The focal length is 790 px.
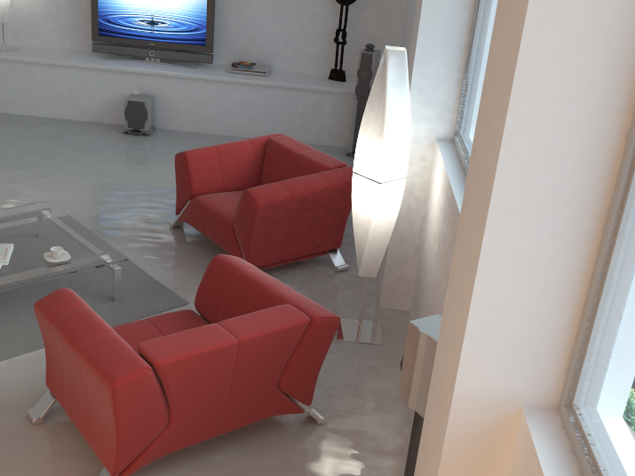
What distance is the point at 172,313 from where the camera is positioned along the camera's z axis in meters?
4.19

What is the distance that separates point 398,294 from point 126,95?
468 cm

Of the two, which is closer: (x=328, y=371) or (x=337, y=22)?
(x=328, y=371)

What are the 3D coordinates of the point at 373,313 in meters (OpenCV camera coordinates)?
(0.37, 0.50, 5.25)

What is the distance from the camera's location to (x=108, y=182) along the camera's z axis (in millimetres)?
7050

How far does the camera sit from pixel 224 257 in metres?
4.22

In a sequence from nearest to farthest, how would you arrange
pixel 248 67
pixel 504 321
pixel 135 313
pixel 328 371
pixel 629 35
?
pixel 629 35, pixel 504 321, pixel 328 371, pixel 135 313, pixel 248 67

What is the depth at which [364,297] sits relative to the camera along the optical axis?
4896mm

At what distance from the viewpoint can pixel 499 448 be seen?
7.68 ft

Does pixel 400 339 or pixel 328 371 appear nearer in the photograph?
pixel 328 371

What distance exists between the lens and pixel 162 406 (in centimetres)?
330

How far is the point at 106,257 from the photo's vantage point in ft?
16.4

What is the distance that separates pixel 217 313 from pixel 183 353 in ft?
2.94

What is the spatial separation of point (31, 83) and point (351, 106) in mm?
3521

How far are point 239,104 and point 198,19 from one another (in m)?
1.03

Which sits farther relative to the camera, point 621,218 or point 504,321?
point 504,321

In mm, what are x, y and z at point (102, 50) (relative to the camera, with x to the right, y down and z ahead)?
(-2407, -2103, 8796)

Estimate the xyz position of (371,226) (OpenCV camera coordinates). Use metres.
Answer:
(0.31, -0.07, 4.58)

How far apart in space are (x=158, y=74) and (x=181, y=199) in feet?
9.76

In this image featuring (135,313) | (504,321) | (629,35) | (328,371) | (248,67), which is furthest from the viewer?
(248,67)

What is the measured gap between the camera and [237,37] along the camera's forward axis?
29.2 ft

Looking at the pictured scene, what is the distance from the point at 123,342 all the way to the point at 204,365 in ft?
1.17

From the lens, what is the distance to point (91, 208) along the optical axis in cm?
646
